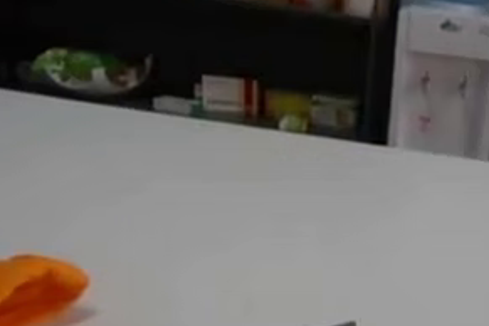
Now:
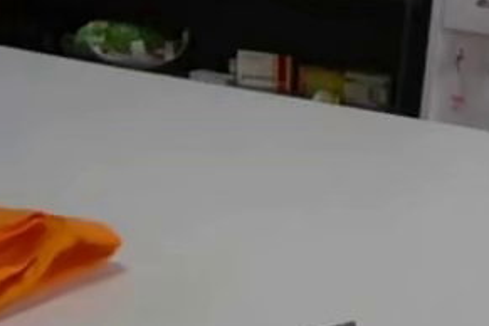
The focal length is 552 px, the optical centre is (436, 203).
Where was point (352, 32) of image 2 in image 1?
[318, 56]
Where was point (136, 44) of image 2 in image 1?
[97, 71]
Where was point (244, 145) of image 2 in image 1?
[212, 178]
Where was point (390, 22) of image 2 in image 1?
[356, 45]
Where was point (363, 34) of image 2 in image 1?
[329, 57]
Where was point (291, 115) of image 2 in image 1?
[260, 145]
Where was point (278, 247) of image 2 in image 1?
[249, 283]
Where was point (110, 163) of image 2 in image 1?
[75, 202]
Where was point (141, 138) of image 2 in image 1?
[108, 175]
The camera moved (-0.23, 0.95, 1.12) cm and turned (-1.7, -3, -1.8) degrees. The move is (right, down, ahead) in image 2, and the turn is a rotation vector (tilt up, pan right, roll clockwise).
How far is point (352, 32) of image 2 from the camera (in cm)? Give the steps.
Match in image 1: (318, 56)
Lens distortion: small
Without the rotation = (318, 56) rotated by (1.7, 3, 1.8) degrees = (352, 37)
Shift in y = 37 - 32 = 5 px, too small to triangulate
Depth ≈ 184.0 cm
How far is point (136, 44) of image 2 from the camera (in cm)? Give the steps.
Match in image 1: (97, 71)
Lens distortion: small
Without the rotation = (97, 71) rotated by (1.7, 3, 1.8) degrees = (138, 48)
Shift in y = 48 - 44 = 4 px, too small to triangulate
Depth ≈ 172.2 cm
